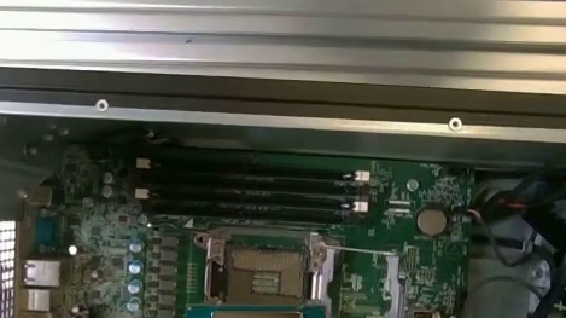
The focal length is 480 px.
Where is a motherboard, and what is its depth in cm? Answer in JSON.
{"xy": [163, 231], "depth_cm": 34.0}
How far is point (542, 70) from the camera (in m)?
0.33
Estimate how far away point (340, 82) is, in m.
0.19
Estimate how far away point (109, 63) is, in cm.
35.2
